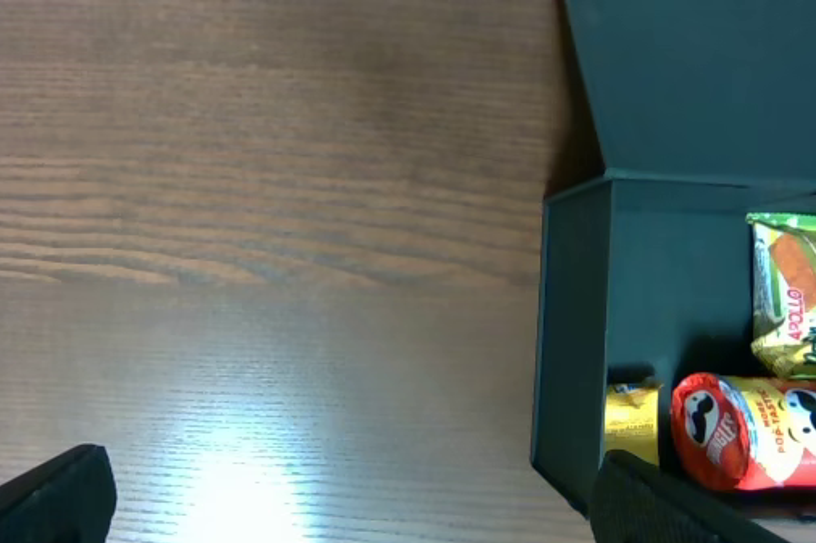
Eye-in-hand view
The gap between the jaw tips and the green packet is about 38.2 cm.
